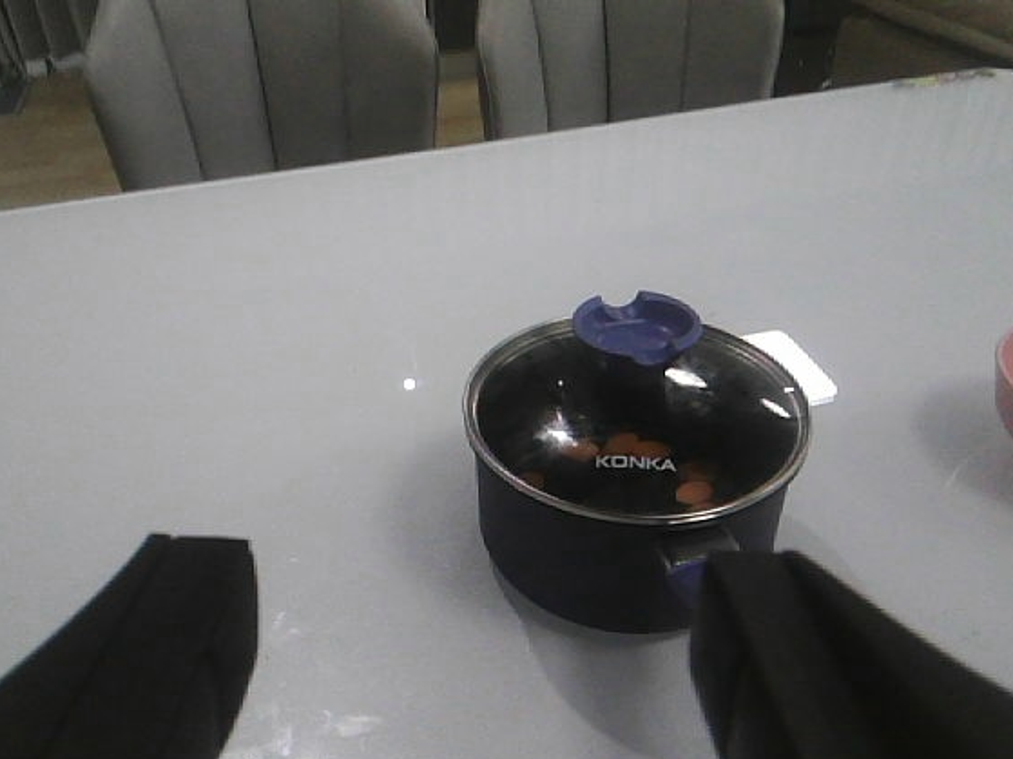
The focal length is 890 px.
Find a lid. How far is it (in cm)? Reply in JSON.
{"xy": [685, 439], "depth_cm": 41.3}
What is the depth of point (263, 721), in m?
0.414
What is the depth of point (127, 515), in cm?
52.9
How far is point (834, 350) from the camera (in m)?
0.636
